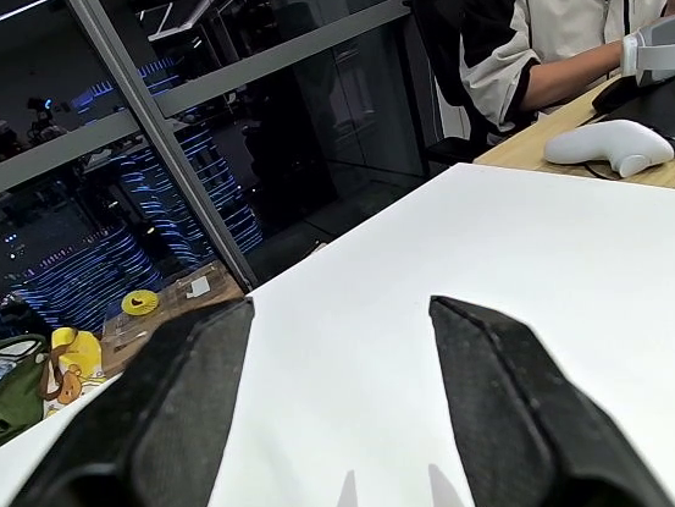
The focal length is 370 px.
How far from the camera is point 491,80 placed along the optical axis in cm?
87.5

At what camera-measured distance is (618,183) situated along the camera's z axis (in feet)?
1.225

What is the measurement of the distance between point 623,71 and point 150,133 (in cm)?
116.2

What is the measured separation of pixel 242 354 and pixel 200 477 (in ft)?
0.101

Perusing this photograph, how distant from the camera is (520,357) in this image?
0.203 ft

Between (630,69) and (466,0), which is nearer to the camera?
(630,69)

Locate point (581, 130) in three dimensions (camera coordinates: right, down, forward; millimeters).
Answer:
(278, -140, 435)

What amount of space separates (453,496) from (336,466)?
0.237 feet

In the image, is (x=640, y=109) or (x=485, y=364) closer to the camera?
(x=485, y=364)

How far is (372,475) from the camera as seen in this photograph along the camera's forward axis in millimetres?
211

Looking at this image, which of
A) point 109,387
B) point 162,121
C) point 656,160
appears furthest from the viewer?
point 162,121

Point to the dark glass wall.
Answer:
[255, 127]

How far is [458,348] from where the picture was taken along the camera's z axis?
0.081 m

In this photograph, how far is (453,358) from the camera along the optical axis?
0.084 metres

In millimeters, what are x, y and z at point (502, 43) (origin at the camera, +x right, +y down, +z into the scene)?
(367, -465, 866)

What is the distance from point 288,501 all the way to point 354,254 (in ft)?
0.882

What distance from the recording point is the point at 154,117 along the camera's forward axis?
1162 millimetres

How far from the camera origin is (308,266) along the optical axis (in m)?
0.449
